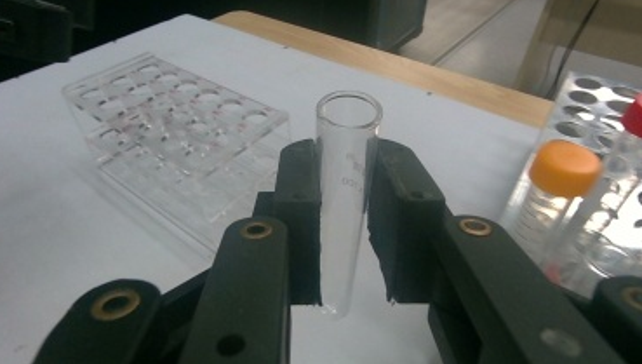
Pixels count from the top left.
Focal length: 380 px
Of the white table near [26, 229] and point [571, 33], which sits deeper in the scene?
Answer:
Point [571, 33]
Can you tell me which is farther away, point [359, 141] or point [112, 75]?
Answer:
Point [112, 75]
How far apart are point [634, 272] and the white table near [26, 229] in real space, point to point in centimetres?
Answer:
36.3 cm
Give me the depth of point [588, 105]. In centimetres, please.
Answer:
26.0 cm
